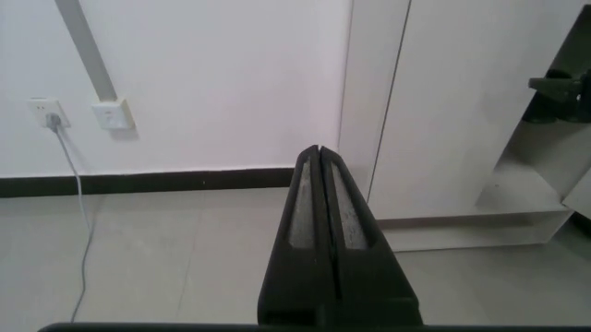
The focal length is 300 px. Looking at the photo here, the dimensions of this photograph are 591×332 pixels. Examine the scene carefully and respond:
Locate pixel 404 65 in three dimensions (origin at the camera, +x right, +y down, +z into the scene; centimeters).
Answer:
(14.5, -13.8, 38.6)

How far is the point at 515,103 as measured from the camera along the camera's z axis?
44.4 centimetres

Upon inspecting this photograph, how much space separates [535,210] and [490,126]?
281mm

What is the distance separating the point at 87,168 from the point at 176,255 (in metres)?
0.320

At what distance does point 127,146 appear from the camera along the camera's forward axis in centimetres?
69.4

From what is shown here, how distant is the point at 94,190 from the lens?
2.459ft

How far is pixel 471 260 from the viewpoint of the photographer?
665mm

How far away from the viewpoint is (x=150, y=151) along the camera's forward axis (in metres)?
0.709

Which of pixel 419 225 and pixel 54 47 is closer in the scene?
pixel 54 47

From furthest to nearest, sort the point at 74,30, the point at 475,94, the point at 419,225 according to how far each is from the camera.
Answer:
the point at 419,225 > the point at 74,30 > the point at 475,94

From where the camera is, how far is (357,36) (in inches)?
20.74

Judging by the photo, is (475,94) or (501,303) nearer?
(475,94)

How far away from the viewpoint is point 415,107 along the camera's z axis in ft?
1.408

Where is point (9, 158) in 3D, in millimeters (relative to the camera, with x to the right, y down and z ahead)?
(-666, -29, 688)

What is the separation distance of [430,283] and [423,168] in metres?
0.275

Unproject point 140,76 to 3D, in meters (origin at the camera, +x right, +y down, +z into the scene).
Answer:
(-0.312, -0.193, 0.603)

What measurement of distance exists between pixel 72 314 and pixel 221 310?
0.285m

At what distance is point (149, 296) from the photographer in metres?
0.591

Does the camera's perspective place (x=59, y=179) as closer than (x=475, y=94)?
No

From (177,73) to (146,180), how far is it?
11.58 inches

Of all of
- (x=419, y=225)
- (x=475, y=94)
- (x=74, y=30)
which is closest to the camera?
(x=475, y=94)

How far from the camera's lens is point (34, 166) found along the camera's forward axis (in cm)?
70.7

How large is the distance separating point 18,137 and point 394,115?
0.798 meters
